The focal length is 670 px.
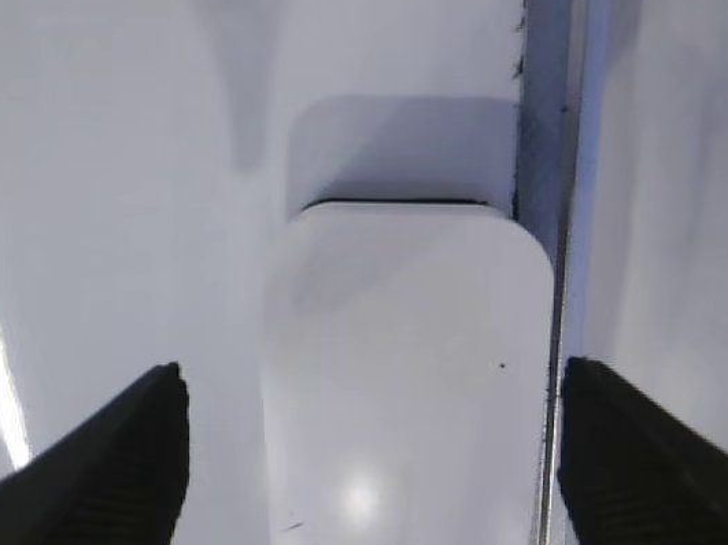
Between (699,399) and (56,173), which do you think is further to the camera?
(699,399)

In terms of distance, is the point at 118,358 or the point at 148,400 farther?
the point at 118,358

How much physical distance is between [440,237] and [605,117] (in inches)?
2.17

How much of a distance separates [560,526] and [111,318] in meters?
0.14

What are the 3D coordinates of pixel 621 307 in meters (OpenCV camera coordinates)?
(0.070, 0.010, 0.183)

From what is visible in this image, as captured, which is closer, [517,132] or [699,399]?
[517,132]

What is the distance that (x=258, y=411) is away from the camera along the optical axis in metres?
0.19

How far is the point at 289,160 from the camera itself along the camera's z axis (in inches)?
6.42

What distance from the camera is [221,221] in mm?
170

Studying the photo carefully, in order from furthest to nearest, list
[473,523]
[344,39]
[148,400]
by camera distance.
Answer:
[473,523]
[344,39]
[148,400]

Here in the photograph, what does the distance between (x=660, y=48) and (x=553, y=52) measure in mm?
27

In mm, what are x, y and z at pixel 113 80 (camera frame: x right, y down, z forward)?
(-58, -44, 157)

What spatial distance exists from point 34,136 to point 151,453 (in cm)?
9.6

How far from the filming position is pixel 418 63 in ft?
0.50

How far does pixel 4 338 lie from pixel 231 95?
0.301ft

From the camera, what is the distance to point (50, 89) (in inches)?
6.22

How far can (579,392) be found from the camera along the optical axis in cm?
10.8

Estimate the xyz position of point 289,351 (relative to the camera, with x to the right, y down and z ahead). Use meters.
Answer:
(-0.017, 0.018, 0.157)

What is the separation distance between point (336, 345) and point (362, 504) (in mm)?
45

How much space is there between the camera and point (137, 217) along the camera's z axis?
0.17 meters

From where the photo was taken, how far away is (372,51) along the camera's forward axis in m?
0.15

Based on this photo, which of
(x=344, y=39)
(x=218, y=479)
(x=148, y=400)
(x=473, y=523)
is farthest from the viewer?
(x=218, y=479)

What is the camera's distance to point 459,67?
154 mm
